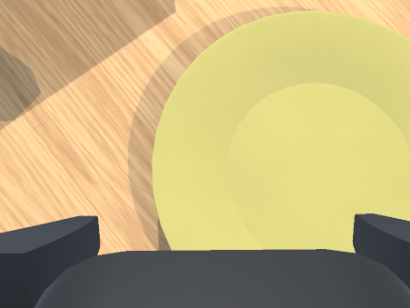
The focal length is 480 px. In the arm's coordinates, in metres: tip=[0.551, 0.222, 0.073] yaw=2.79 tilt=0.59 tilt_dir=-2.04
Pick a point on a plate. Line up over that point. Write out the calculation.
Plate: pixel (316, 139)
Spot straight below the gripper: (206, 259)
Gap right in the image: about 0.074 m
Gap up in the image: about 0.078 m
Image right, in the arm's axes = (cos(yaw), sin(yaw)) = (cos(2.79), sin(2.79)) = (-0.939, 0.344)
Image up, in the arm's axes = (-sin(yaw), cos(yaw)) = (-0.344, -0.939)
Move = gap right * image right + gap up * image up = 0.074 * (-0.939, 0.344) + 0.078 * (-0.344, -0.939) = (-0.096, -0.048) m
Target = tip + move = (0.551, 0.222) + (-0.096, -0.048) = (0.455, 0.174) m
Length of the move = sqrt((-0.096)^2 + (-0.048)^2) = 0.107 m
Lined up to begin with (within 0.02 m)? 0.107 >= 0.02, so no
